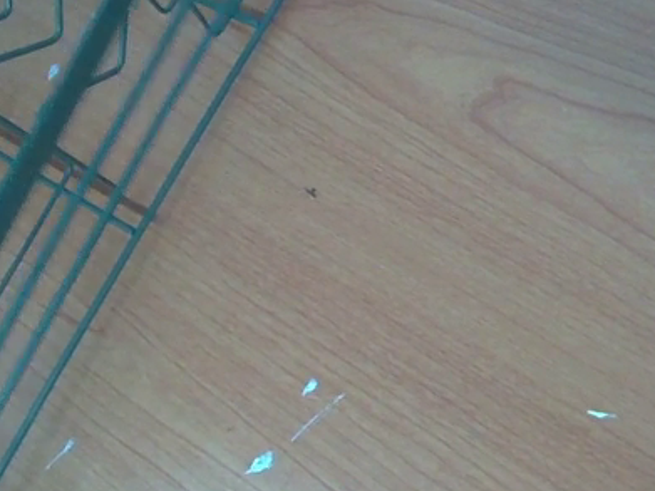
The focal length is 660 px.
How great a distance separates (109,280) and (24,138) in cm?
9.0

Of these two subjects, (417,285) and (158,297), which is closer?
(417,285)

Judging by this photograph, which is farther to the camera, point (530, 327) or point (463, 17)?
point (463, 17)

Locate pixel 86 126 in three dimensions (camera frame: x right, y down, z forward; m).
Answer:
(-0.117, -0.057, 0.329)

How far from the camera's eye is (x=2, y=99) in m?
0.347

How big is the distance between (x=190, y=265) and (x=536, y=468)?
0.171m

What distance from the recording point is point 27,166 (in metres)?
0.334

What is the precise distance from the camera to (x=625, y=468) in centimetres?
23.2

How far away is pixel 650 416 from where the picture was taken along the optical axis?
234mm

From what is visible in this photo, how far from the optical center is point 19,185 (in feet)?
1.092

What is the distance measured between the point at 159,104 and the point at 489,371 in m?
0.196

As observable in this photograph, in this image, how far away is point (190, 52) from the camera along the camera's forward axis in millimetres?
322

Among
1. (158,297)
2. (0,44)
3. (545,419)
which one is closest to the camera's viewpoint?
(545,419)

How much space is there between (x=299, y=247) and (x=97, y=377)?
0.364ft

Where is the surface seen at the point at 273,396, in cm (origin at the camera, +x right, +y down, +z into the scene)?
(-2.3, 6.4, 27.5)

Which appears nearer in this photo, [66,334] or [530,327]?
[530,327]

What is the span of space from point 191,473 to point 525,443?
5.54 inches

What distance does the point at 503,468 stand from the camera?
0.801 feet

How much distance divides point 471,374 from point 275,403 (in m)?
0.083

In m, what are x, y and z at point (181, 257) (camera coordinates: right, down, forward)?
(-0.066, 0.006, 0.301)

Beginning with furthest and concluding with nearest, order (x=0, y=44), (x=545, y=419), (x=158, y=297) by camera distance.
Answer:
(x=0, y=44), (x=158, y=297), (x=545, y=419)

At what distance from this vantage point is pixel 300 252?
28.5 centimetres

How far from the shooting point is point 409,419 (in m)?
0.258
